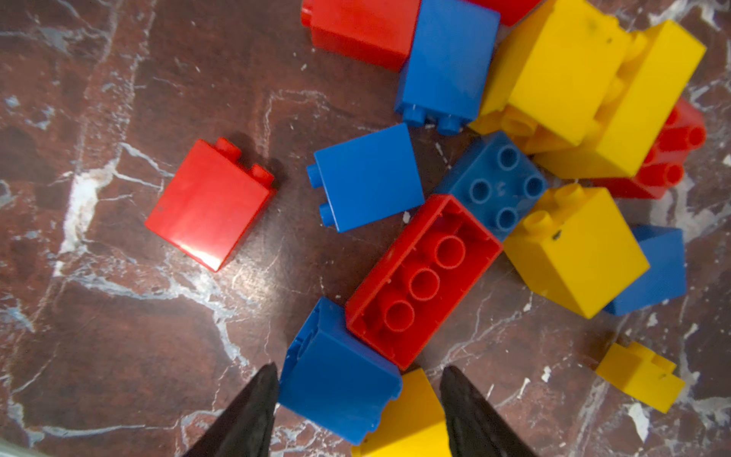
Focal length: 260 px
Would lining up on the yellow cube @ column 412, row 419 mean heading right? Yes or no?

Yes.

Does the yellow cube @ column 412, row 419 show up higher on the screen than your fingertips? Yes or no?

No.

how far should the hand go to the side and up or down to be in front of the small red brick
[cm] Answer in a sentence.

In the plane normal to the approach direction, the tool must move to align with the small red brick by 5.5 cm left and 5.1 cm up.

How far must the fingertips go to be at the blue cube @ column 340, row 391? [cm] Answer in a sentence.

The blue cube @ column 340, row 391 lies roughly 0.7 cm from the fingertips.

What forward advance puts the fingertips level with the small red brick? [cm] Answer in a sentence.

For the fingertips to be even with the small red brick, the arm must advance 3.2 cm.

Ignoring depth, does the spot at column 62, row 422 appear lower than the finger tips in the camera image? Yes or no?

Yes.

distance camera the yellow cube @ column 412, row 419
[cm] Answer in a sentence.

From where the picture was taken, the yellow cube @ column 412, row 419 is about 11.1 cm away.

